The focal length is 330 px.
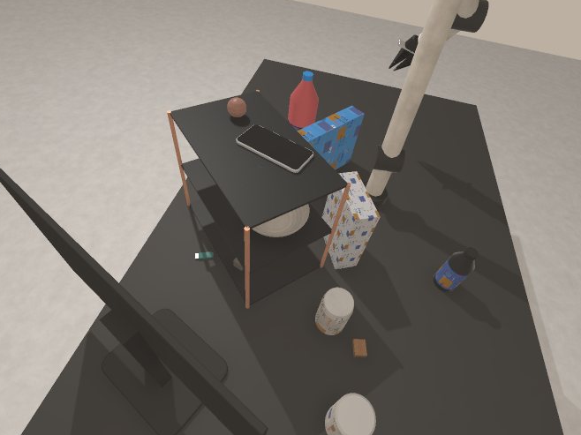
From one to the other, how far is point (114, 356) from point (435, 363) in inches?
27.96

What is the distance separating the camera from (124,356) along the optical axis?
27.80 inches

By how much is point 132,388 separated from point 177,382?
0.085m

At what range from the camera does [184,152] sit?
7.567ft

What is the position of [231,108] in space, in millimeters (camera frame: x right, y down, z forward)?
(-128, -241, 711)

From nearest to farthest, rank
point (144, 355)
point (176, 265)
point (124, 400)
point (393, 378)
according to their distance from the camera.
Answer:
point (144, 355) < point (124, 400) < point (393, 378) < point (176, 265)

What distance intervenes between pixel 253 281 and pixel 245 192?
0.318 m

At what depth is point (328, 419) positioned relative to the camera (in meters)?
0.643

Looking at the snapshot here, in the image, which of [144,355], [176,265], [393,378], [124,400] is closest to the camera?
[144,355]

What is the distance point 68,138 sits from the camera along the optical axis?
2.275 meters

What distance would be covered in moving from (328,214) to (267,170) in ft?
0.963

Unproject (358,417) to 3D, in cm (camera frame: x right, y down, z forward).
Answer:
(12.1, 35.2, 58.7)

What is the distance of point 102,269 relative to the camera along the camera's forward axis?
36.6cm

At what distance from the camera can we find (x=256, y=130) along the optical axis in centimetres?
70.8

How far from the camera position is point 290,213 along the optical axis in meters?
0.781

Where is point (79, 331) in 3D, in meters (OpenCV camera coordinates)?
(-0.953, 0.511, 1.516)

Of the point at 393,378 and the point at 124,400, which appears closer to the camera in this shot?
the point at 124,400

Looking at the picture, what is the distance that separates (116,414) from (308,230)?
52.6cm

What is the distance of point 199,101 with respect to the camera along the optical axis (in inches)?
106.56

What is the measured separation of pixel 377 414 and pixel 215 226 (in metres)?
0.602

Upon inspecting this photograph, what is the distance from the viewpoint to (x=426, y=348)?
78.5cm
